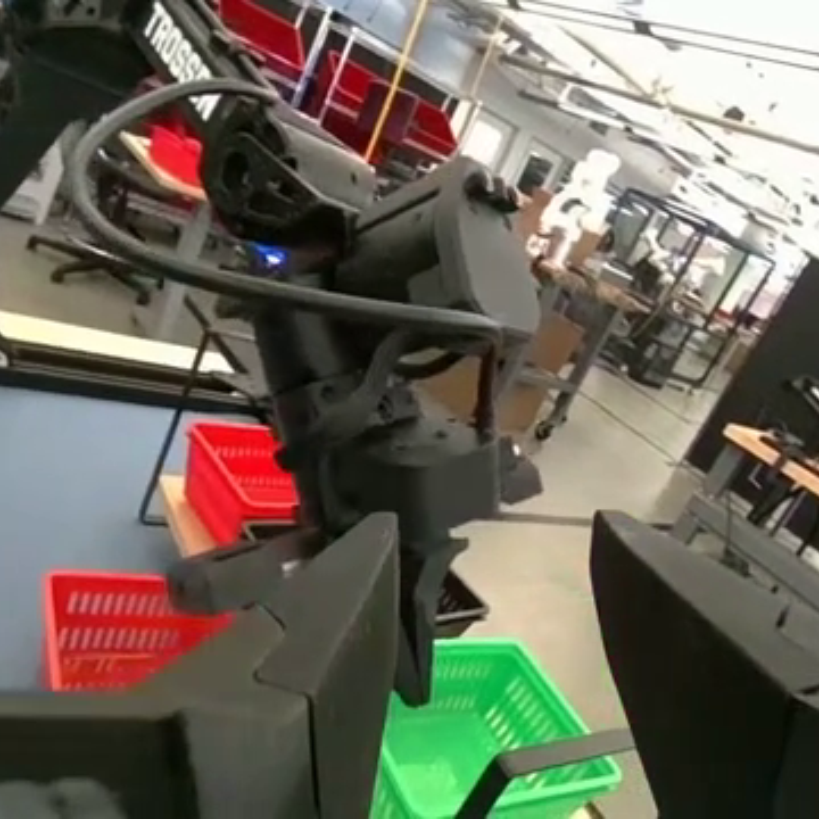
As viewed by the camera, the green basket at pixel (x=497, y=708) sits, relative to the gripper fingers, on the right.
In camera directions, the black basket at pixel (x=460, y=606) must be moved to the green basket at pixel (x=497, y=708) by 2.2 centimeters to the right, 6.0 centimeters down and 3.0 centimeters back.
